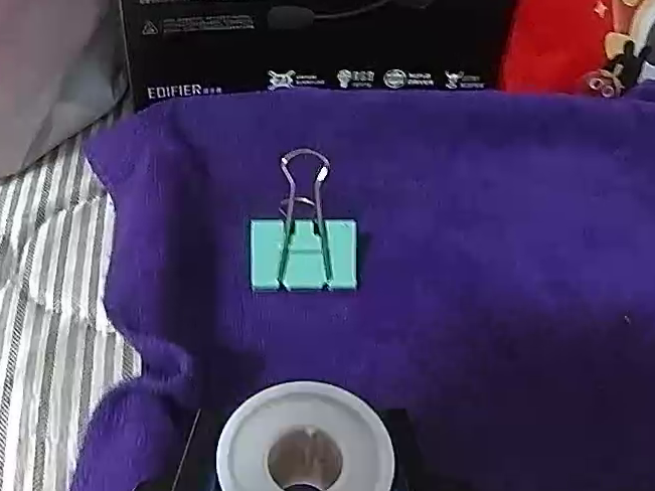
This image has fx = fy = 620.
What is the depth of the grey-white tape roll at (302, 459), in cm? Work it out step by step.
Actual span: about 2.7 cm
Edges: (219, 482), (391, 482)
Span in the image = 391 - 219 = 172 px
Distance from the camera = focal length * actual span / span in the image = 620 * 2.7 / 172 = 9.7 cm
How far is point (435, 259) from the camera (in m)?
0.259
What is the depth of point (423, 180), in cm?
28.9
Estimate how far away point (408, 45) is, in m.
0.312
